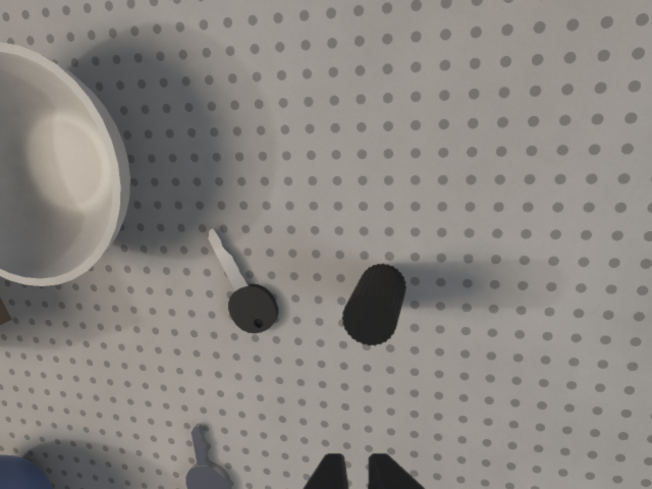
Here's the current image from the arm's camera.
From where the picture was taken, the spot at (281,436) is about 0.21 metres away.
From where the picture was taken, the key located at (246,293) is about 0.20 metres away.
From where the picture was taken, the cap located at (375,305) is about 0.15 metres away.
